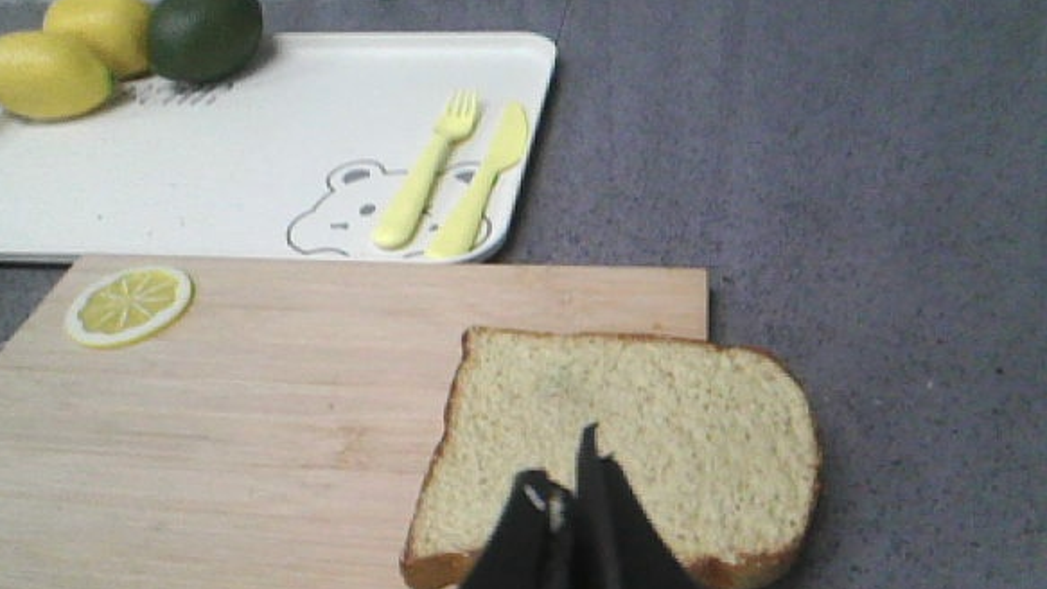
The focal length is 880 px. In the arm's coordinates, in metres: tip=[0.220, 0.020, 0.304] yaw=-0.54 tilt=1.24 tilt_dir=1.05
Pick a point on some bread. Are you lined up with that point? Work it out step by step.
Bread: pixel (706, 424)
Spot straight below the gripper: below the image
Offset right in the image ≈ 0.039 m
Offset up in the image ≈ 0.154 m
Image right, in the arm's axes = (cos(yaw), sin(yaw)) = (cos(-0.54), sin(-0.54)) = (0.858, -0.514)
Image up, in the arm's axes = (-sin(yaw), cos(yaw)) = (0.514, 0.858)
Move = offset right × image right + offset up × image up = 0.039 × (0.858, -0.514) + 0.154 × (0.514, 0.858) = (0.113, 0.112) m
Target = tip + move = (0.220, 0.020) + (0.113, 0.112) = (0.333, 0.132) m
Length of the move = √(0.113² + 0.112²) = 0.159 m
Lined up (within 0.02 m)? 0.159 ≥ 0.02, so no
